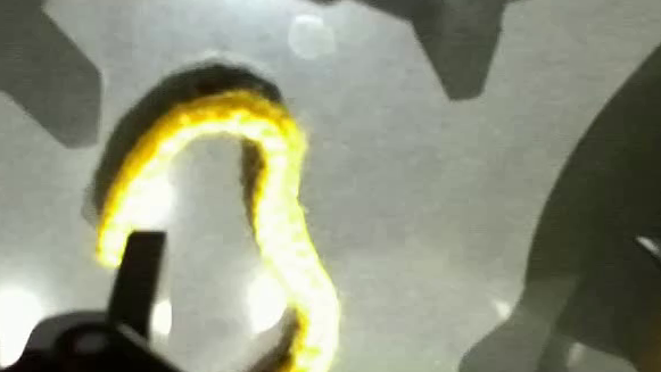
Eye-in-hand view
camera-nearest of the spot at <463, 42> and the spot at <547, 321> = the spot at <463, 42>
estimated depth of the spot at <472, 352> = 259 mm
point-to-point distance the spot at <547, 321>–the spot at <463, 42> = 104 mm
